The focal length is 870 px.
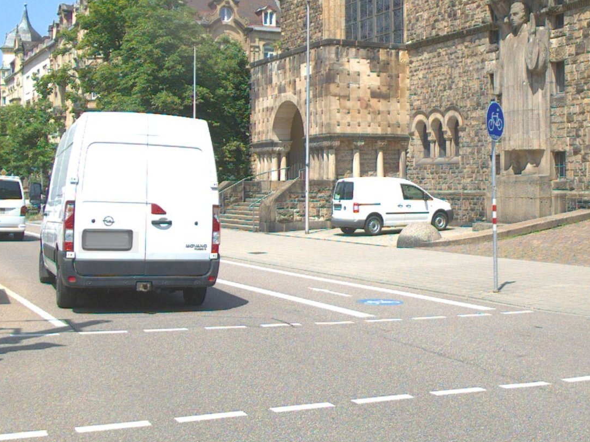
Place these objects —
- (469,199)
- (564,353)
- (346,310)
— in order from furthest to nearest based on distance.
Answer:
(469,199)
(346,310)
(564,353)

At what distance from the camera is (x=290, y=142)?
125 ft

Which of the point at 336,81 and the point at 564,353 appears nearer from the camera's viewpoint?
the point at 564,353

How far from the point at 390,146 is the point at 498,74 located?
6957 mm

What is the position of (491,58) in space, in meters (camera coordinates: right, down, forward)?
(6.80, -5.37, 29.76)

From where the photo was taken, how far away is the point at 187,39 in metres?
44.9

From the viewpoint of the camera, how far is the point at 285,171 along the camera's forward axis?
38.0 meters

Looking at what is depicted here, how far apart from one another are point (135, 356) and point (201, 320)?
2518mm

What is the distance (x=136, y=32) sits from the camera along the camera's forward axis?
4708 cm

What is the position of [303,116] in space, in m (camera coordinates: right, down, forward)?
(0.32, -3.98, 34.77)

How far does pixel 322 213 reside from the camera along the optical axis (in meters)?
32.8

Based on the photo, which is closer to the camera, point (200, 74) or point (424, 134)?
point (424, 134)

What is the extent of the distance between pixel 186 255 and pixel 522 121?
1913 centimetres

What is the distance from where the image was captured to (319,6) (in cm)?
4101

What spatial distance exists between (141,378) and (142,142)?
13.9ft

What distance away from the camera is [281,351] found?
349 inches

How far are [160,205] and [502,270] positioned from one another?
8.72 m

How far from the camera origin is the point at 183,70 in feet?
145

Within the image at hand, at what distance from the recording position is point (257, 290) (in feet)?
48.5

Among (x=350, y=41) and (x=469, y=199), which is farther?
(x=350, y=41)

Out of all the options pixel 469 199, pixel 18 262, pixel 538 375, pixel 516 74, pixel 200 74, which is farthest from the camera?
pixel 200 74

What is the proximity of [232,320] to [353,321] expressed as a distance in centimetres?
152

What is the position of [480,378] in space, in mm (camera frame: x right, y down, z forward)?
(1600, 1298, 7493)
